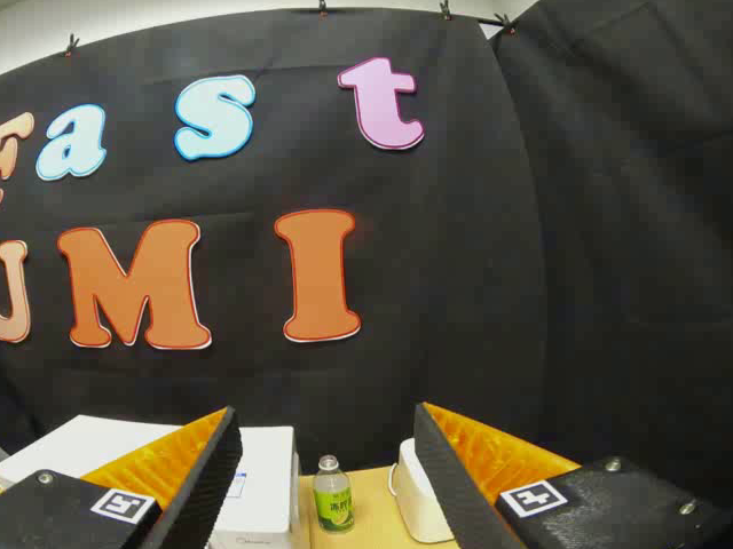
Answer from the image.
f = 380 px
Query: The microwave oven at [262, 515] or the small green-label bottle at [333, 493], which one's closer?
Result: microwave oven
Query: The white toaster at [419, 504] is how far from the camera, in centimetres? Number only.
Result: 41.6
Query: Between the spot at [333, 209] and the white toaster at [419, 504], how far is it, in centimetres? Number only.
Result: 61.3
